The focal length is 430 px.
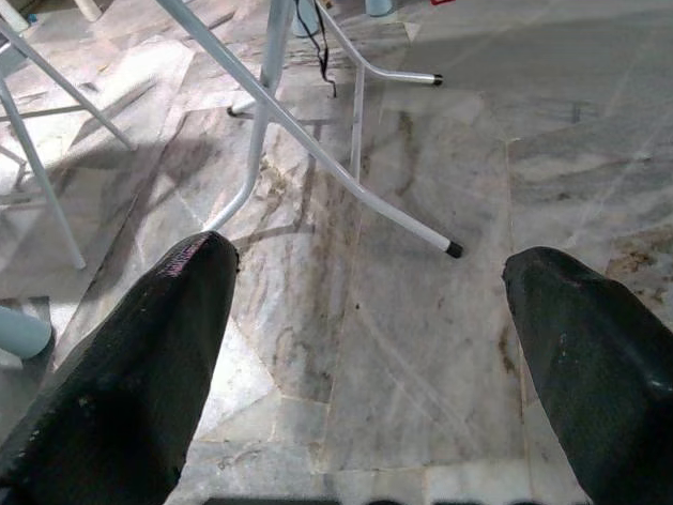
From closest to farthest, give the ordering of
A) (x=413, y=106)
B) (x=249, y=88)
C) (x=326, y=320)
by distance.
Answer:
(x=249, y=88) < (x=326, y=320) < (x=413, y=106)

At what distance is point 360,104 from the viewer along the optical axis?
956 millimetres

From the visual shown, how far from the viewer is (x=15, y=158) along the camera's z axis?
4.179 ft

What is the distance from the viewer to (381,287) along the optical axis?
33.11 inches

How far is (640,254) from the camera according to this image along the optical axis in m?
0.77

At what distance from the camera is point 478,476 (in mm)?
645

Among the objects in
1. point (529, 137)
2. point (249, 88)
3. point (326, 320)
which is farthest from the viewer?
point (529, 137)

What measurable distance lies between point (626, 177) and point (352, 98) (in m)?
0.67

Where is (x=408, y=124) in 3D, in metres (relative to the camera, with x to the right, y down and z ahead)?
(0.176, -0.313, 1.065)

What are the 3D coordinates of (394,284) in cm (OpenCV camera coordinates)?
(11.2, 6.1, 83.8)

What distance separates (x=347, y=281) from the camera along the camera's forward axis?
0.86 metres

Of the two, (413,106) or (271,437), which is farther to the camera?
(413,106)

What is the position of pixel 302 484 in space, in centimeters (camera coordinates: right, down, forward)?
(-5.3, 36.4, 68.4)

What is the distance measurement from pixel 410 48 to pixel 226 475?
1.15 meters

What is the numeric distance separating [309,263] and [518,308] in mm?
811

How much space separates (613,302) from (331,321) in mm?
765

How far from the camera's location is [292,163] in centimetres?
107.3

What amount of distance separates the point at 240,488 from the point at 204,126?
3.046 ft

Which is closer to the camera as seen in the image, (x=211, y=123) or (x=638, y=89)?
(x=638, y=89)

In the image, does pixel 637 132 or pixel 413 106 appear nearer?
pixel 637 132

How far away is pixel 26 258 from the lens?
107.2 centimetres

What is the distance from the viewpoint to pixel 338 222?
944 millimetres

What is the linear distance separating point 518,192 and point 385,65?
566 mm
